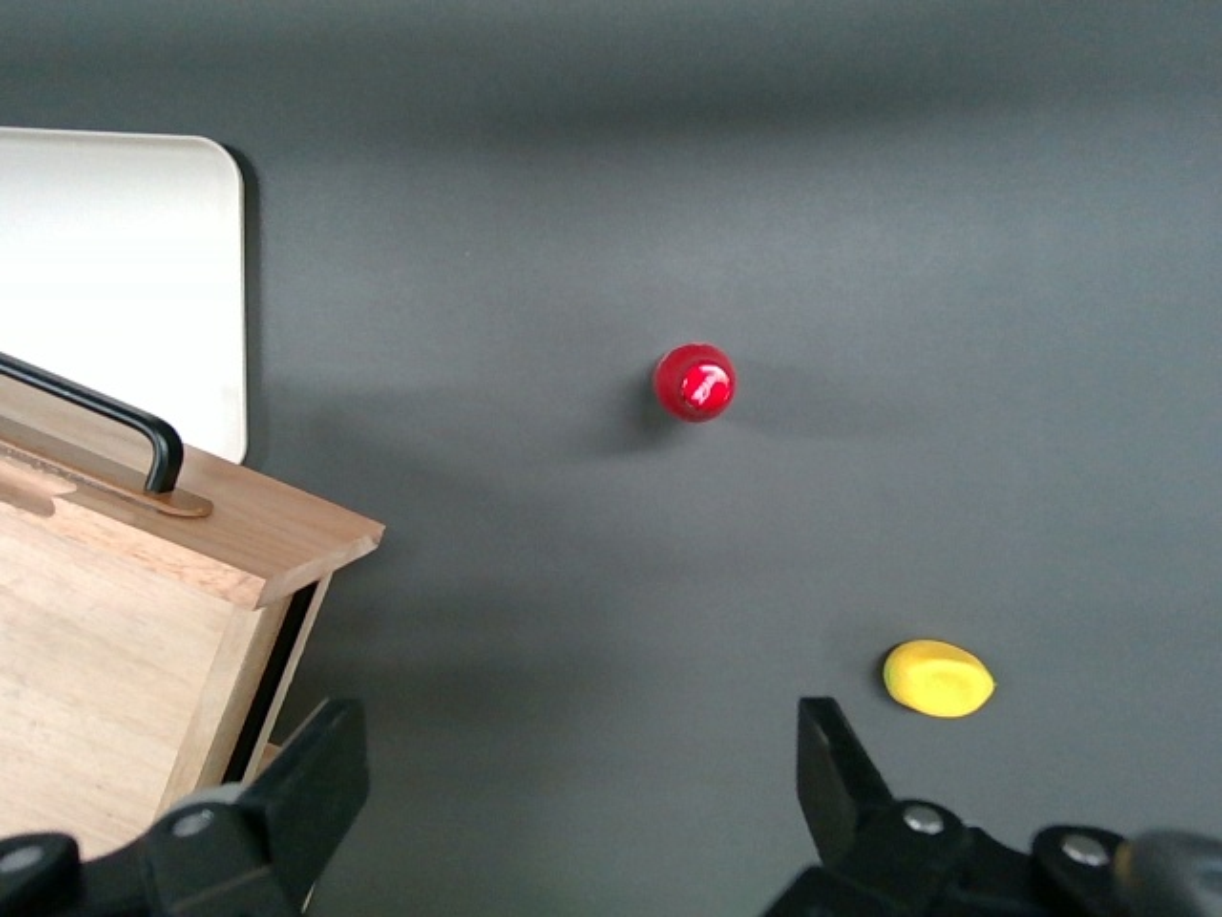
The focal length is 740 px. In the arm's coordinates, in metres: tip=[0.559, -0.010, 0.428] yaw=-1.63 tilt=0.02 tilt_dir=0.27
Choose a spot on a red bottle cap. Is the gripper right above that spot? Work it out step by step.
Red bottle cap: at (694, 377)
Going straight down, the gripper lands at: (615, 466)
Gap right in the image ~ 0.050 m
Gap up in the image ~ 0.070 m
Image right, in the arm's axes = (cos(yaw), sin(yaw)) = (cos(-1.63), sin(-1.63)) = (-0.059, -0.998)
Image up, in the arm's axes = (-sin(yaw), cos(yaw)) = (0.998, -0.059)
Move = gap right * image right + gap up * image up = 0.050 * (-0.059, -0.998) + 0.070 * (0.998, -0.059) = (0.067, -0.054) m
Target = tip + move = (0.559, -0.010) + (0.067, -0.054) = (0.626, -0.064) m
Length of the move = sqrt(0.067**2 + (-0.054)**2) = 0.086 m
Lined up (within 0.02 m)? 0.086 >= 0.02, so no
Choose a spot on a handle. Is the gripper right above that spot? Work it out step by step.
Handle: at (163, 438)
Going straight down, the gripper lands at: (615, 466)
Gap right in the image ~ -0.197 m
Gap up in the image ~ 0.049 m
Image right, in the arm's axes = (cos(yaw), sin(yaw)) = (cos(-1.63), sin(-1.63)) = (-0.059, -0.998)
Image up, in the arm's axes = (-sin(yaw), cos(yaw)) = (0.998, -0.059)
Move = gap right * image right + gap up * image up = -0.197 * (-0.059, -0.998) + 0.049 * (0.998, -0.059) = (0.061, 0.194) m
Target = tip + move = (0.559, -0.010) + (0.061, 0.194) = (0.620, 0.184) m
Length of the move = sqrt(0.061**2 + 0.194**2) = 0.203 m
Lined up (within 0.02 m)? 0.203 >= 0.02, so no
